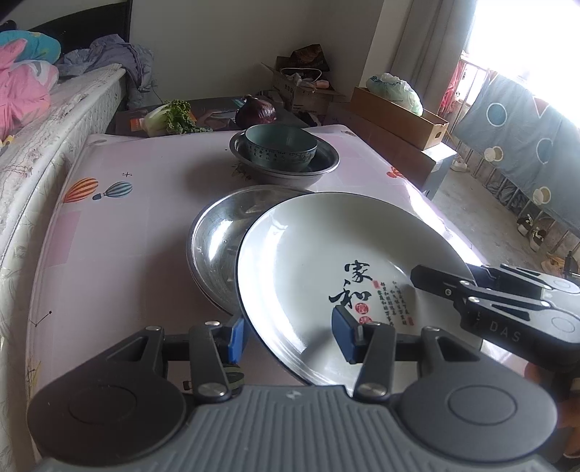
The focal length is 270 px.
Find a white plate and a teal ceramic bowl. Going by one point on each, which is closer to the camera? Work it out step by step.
White plate: at (319, 251), depth: about 20.7 cm
Teal ceramic bowl: at (272, 154), depth: about 36.7 cm
Comparison: 20.7 < 36.7
Closer to the camera: white plate
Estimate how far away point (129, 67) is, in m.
0.990
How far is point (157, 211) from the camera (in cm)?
32.1
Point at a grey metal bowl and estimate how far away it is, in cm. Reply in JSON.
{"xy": [218, 230], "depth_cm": 29.1}
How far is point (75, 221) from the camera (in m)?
0.278
